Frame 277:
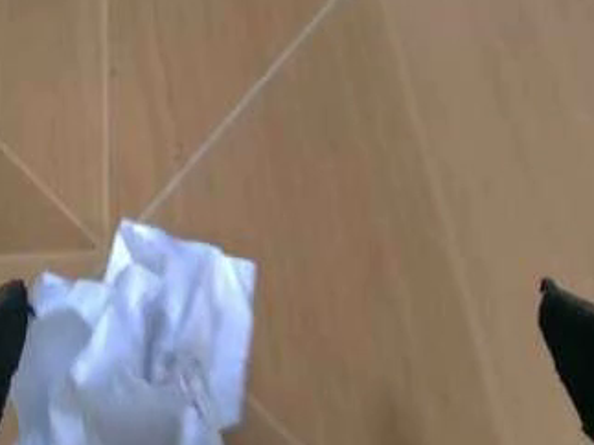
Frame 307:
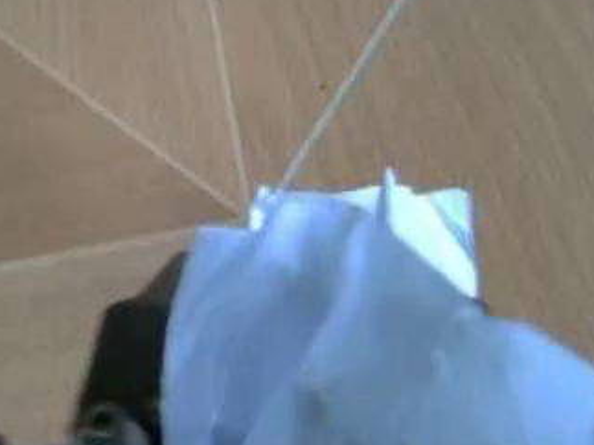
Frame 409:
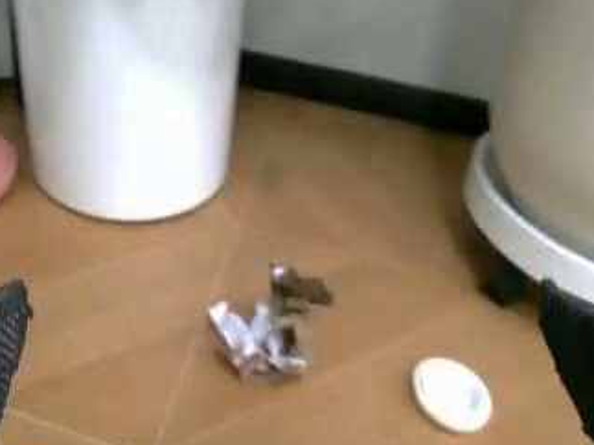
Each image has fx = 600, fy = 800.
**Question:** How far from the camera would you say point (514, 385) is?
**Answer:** Its depth is about 78.7 centimetres.

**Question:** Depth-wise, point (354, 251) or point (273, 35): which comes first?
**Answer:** It looks like point (354, 251) is nearer.

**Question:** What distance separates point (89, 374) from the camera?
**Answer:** That's 67.8 centimetres.

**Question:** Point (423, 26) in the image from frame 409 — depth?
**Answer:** Close to 124.3 centimetres.

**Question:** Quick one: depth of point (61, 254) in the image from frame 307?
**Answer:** Somewhere near 16.4 centimetres.

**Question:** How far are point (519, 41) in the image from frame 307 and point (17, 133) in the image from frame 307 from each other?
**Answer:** Roughly 16.8 centimetres in a straight line.

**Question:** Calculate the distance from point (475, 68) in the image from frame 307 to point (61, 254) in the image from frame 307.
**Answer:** I get 14.0 centimetres.

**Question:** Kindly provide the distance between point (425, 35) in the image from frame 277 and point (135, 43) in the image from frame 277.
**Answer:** I get 14.6 centimetres.

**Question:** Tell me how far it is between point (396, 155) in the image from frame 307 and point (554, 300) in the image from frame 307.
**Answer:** Roughly 5.4 centimetres.

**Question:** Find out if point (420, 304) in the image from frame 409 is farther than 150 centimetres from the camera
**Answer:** no

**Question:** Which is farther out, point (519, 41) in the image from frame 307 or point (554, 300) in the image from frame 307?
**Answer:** Point (519, 41) in the image from frame 307 is the more distant one.

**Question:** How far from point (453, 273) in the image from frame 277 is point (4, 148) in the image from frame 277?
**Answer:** Approximately 19.3 centimetres.

